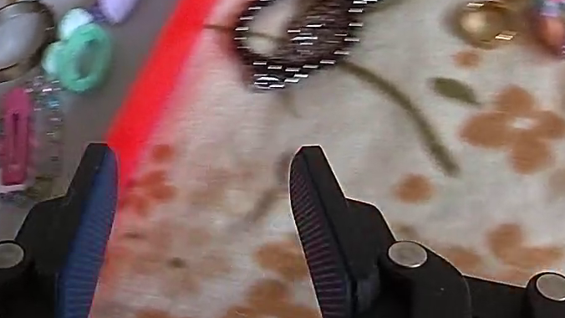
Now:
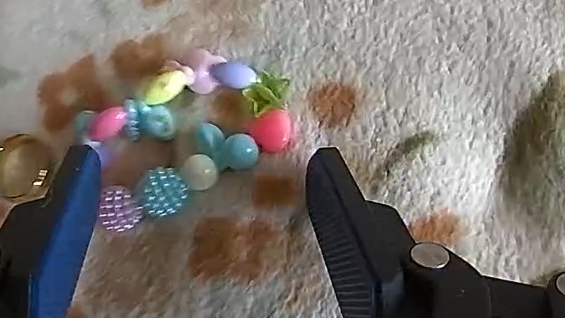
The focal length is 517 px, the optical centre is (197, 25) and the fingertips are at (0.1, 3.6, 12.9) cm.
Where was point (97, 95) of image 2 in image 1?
out of view
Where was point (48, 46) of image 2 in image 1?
out of view
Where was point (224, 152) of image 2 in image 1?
out of view
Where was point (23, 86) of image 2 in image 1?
out of view
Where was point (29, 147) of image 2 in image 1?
[490, 12]
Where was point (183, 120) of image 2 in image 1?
out of view
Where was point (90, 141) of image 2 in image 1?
[553, 4]
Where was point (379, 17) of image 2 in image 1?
out of view
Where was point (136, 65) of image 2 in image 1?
out of view
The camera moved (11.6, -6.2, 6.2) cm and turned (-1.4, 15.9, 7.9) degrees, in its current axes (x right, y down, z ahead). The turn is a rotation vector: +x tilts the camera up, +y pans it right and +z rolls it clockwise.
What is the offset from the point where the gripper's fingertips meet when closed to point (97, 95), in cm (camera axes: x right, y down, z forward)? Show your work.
In image 1: out of view, so can't triangulate
Estimated depth ≈ 15.6 cm
Right of the camera = (x - centre x) * depth / focal length = (97 - 197) * 15.6 / 517 = -3.0 cm
Down from the camera = (y - centre y) * depth / focal length = (95 - 25) * 15.6 / 517 = 2.1 cm
Offset = (right, down, depth) - fingertips = (-3.0, 2.1, 15.6) - (0.1, 3.6, 12.9) = (-3.1, -1.5, 2.7) cm
Would closing now pinch that exact spot? no
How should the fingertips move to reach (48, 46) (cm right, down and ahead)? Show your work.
In image 1: out of view, so can't triangulate
Estimated depth ≈ 17.4 cm
Right of the camera ≈ -5.2 cm
Down from the camera ≈ 0.7 cm
Offset = (right, down, depth) - fingertips = (-5.2, 0.7, 17.4) - (0.1, 3.6, 12.9) = (-5.3, -2.9, 4.5) cm
Would closing now pinch that exact spot? no
